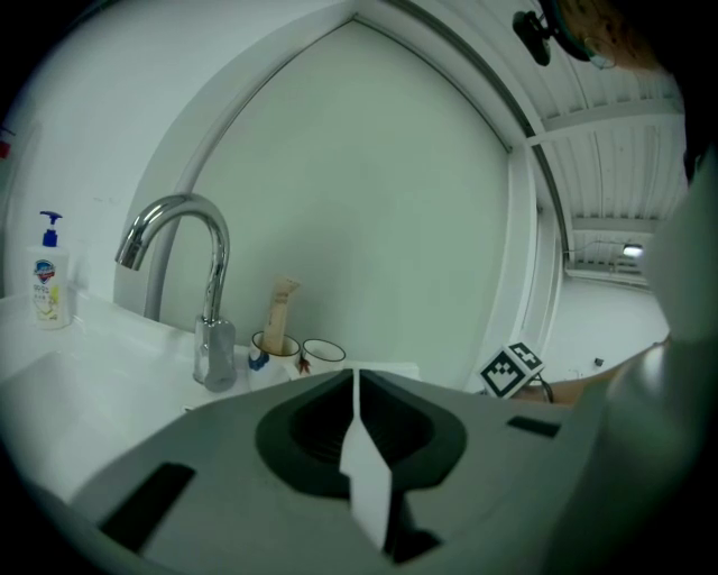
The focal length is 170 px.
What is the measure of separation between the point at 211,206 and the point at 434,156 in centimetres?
83.1

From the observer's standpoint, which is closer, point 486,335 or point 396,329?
point 396,329

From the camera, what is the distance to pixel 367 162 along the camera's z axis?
483 millimetres

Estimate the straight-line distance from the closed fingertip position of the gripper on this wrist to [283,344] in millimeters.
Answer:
205

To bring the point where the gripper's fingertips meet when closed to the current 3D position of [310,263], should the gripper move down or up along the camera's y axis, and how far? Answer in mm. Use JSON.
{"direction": "up", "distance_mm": 118}

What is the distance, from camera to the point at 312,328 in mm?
476

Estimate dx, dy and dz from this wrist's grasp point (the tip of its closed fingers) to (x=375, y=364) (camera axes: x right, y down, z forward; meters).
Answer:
(0.034, 0.147, 0.301)

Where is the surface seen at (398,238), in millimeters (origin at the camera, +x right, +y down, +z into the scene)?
(138, -167, 564)

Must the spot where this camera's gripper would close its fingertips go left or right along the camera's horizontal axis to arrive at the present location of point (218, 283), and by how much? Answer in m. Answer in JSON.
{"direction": "left", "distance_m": 0.201}

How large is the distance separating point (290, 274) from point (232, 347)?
287 mm

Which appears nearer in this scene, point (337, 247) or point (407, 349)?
point (337, 247)

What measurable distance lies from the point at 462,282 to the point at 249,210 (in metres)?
0.890

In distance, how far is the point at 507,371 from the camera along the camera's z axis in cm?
17.4

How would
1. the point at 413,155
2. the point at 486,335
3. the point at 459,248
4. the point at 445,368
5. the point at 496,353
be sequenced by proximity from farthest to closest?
the point at 486,335 → the point at 445,368 → the point at 459,248 → the point at 413,155 → the point at 496,353

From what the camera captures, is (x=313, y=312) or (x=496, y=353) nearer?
(x=496, y=353)

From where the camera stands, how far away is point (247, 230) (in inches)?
14.76

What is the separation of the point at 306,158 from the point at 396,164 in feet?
1.047

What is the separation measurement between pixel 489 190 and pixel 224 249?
1.297m

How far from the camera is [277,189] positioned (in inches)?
15.39

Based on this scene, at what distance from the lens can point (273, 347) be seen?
24.8 cm

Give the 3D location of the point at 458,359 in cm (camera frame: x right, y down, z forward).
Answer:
(55.8, 41.2, 82.8)

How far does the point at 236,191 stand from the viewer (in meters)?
0.347

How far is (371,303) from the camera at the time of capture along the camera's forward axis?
550 millimetres

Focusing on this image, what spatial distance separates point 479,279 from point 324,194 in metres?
0.880

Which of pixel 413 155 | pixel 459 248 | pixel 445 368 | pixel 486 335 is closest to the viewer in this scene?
pixel 413 155

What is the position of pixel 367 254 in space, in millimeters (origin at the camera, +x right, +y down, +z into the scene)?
(26, -102, 522)

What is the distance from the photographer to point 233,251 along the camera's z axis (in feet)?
1.204
